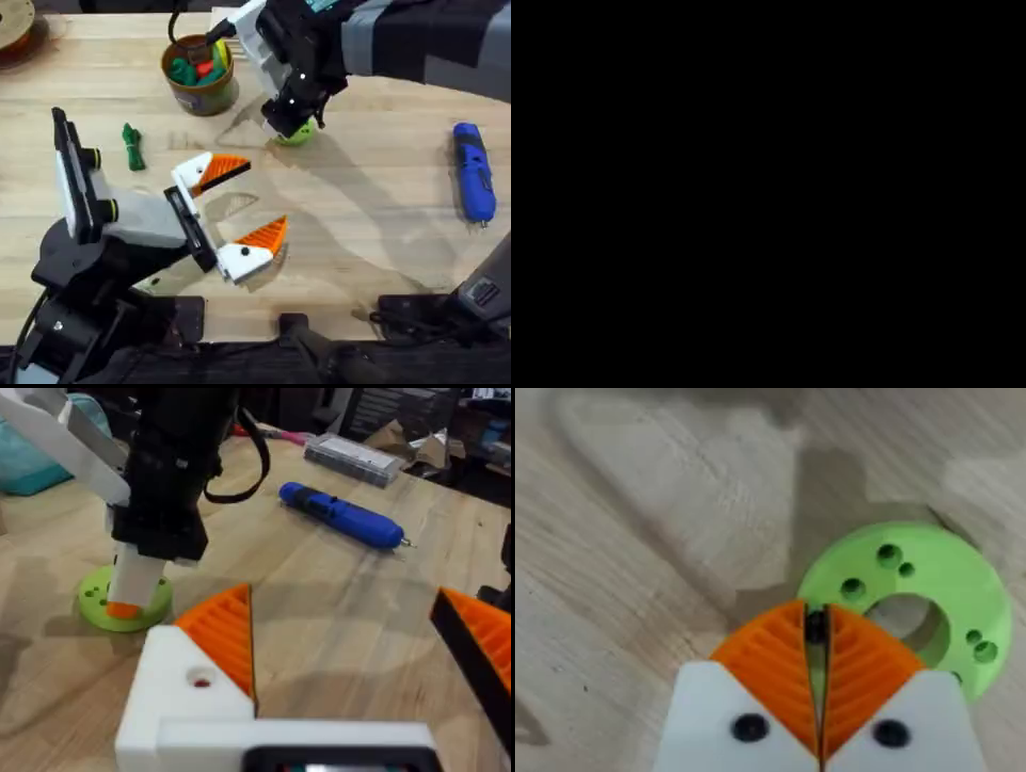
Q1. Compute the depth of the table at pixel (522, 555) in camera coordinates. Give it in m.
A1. 0.219 m

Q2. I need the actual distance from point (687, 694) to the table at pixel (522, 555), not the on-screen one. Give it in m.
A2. 0.112 m

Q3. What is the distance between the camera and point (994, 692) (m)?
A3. 0.229 m

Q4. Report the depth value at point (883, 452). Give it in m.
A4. 0.199 m

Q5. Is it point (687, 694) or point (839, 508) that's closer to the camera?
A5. point (687, 694)

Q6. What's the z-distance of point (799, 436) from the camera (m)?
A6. 0.199 m

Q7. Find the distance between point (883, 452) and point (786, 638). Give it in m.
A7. 0.084 m

